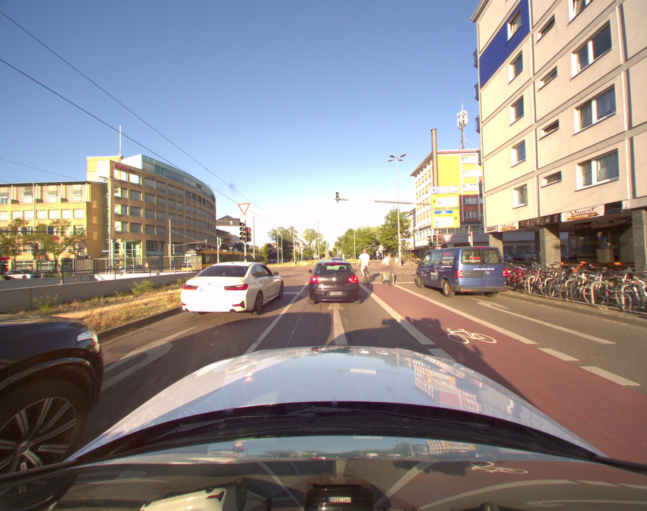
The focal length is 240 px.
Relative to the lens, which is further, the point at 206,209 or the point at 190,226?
the point at 206,209

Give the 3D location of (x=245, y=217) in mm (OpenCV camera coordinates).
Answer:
(-4800, -2111, 14081)

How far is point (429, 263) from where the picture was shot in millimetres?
11083

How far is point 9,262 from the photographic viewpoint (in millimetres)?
52574

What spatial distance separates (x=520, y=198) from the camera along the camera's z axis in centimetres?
1590

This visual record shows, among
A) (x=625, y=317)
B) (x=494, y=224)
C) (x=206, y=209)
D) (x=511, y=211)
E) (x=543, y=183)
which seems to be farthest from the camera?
(x=206, y=209)

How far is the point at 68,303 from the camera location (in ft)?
27.4

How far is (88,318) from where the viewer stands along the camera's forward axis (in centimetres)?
1695

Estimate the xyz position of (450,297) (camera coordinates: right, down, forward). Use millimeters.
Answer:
(4669, 1620, 9217)

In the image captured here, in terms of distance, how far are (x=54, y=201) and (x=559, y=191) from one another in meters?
84.1

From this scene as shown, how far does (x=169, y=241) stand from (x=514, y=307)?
62765mm

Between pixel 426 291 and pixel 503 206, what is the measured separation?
1146 centimetres

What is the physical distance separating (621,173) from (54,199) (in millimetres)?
85437

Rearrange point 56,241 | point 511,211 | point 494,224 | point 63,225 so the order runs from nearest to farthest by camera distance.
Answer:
point 511,211 → point 494,224 → point 63,225 → point 56,241

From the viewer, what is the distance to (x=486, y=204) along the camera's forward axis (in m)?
19.3

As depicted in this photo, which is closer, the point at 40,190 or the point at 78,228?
the point at 78,228

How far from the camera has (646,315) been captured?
17.7 ft

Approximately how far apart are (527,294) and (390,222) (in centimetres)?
5583

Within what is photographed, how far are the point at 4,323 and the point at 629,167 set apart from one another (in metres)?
17.1

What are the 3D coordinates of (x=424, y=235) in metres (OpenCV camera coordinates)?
(22.58, -4.28, 56.77)

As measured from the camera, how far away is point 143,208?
53440 mm

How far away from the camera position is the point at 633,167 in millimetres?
9746
